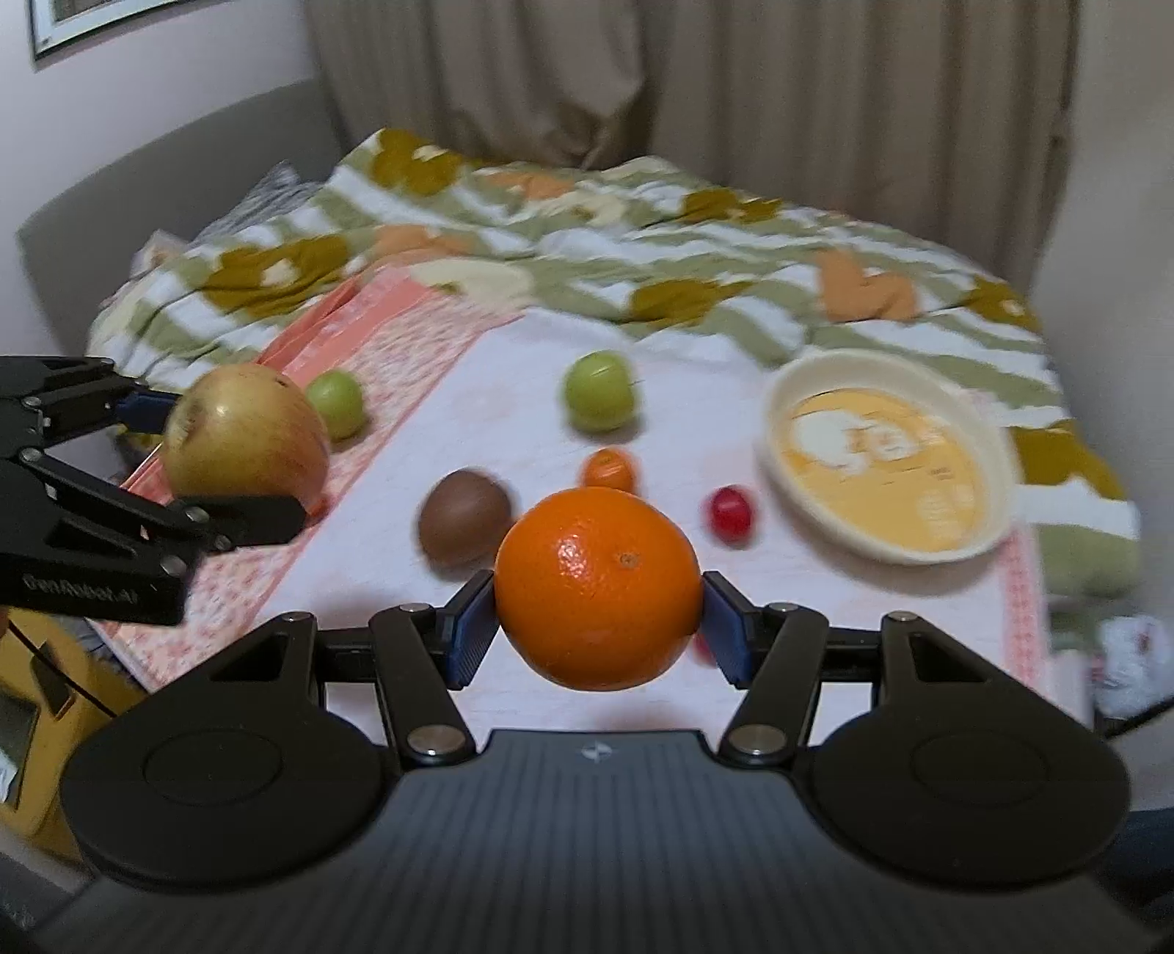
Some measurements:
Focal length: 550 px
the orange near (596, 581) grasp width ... 4.9 centimeters
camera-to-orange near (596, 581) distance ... 11.8 centimeters
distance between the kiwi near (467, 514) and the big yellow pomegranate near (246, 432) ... 15.1 centimeters
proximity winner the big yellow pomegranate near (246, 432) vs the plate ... the big yellow pomegranate
